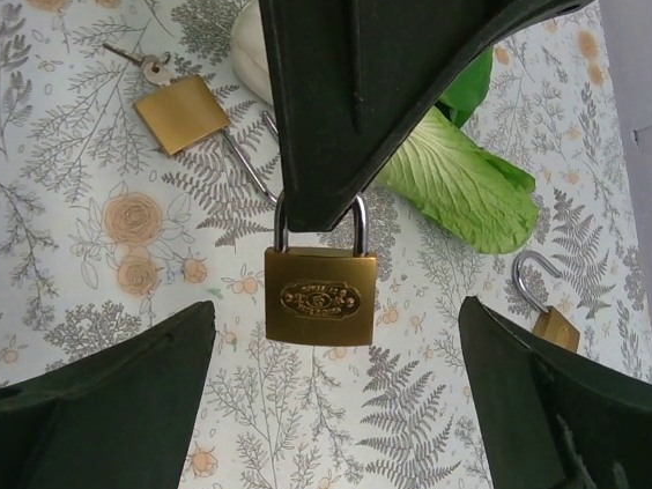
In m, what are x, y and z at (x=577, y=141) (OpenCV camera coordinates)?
(0.308, -0.126, 0.545)

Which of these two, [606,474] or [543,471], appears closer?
[606,474]

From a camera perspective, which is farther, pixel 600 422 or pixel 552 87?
pixel 552 87

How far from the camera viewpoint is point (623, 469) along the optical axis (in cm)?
6.2

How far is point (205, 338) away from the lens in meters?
0.14

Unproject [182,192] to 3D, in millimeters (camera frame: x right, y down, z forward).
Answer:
(-110, -40, 351)

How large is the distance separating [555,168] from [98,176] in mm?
475

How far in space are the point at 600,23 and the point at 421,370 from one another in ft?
1.77

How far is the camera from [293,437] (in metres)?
0.35

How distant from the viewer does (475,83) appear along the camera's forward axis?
0.41 meters

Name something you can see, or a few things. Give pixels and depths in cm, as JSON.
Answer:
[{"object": "worktop", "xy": [52, 259], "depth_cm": 31.0}, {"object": "padlock", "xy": [319, 297], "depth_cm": 14.7}]

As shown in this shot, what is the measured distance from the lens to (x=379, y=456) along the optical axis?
15.01 inches

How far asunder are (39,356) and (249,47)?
254 millimetres

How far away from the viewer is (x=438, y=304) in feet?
1.41

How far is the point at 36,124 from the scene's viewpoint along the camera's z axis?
0.32 meters

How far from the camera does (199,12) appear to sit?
0.38 m

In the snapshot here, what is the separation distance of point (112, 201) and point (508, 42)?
460 mm

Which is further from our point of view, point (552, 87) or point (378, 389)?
point (552, 87)
